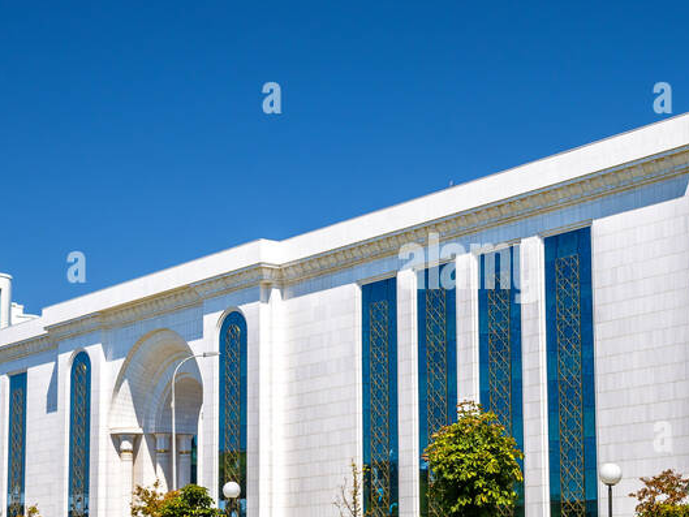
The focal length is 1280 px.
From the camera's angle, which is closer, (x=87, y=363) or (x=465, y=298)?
(x=465, y=298)

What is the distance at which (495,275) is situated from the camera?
4569cm

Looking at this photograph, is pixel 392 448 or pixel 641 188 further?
pixel 392 448

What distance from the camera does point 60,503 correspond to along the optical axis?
226 ft

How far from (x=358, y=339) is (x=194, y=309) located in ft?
42.6

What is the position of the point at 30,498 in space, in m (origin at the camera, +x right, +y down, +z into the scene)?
(-17.34, 13.35, 72.21)

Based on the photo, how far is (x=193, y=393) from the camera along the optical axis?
69694 mm

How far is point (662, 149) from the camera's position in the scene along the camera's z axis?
39813 mm

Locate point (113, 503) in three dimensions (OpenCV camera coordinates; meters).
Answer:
(-11.75, 12.57, 66.17)

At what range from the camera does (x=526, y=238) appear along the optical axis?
1758 inches

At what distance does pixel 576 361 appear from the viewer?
41.9 m

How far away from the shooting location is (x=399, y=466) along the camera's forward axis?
158 feet

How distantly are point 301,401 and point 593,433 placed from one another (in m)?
16.7

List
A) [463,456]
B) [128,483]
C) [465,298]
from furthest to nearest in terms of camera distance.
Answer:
[128,483]
[465,298]
[463,456]

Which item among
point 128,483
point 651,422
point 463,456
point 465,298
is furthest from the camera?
point 128,483

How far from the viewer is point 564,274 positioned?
1695 inches

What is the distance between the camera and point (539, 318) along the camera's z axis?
43.5 metres

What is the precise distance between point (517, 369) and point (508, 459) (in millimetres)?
21591

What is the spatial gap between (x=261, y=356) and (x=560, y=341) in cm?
1704

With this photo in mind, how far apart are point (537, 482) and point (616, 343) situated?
18.1 feet

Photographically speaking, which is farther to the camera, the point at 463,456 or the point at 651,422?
the point at 651,422

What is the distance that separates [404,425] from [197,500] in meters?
18.8

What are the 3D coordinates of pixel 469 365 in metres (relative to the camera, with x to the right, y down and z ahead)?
(4.49, 3.83, 45.48)
